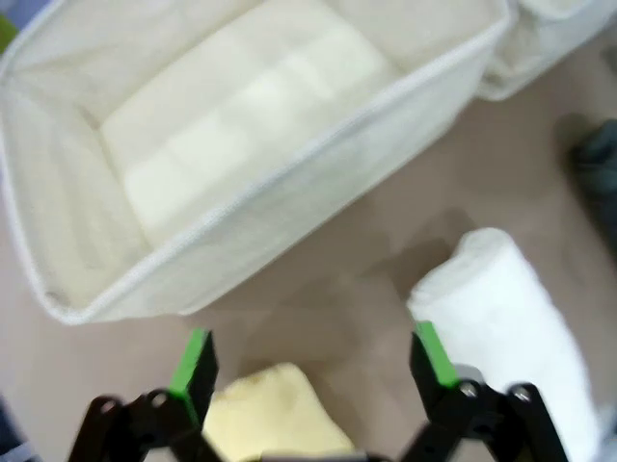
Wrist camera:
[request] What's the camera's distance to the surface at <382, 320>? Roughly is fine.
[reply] 256 mm
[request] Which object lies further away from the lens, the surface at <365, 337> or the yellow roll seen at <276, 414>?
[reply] The surface at <365, 337>
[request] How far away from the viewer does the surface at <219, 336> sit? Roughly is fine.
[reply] 265 mm
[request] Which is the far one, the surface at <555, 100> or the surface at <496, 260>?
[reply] The surface at <555, 100>
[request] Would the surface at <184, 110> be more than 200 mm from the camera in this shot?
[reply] Yes
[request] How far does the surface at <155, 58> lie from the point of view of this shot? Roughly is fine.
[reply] 270 mm
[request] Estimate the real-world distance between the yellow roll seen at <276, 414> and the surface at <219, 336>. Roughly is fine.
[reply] 92 mm
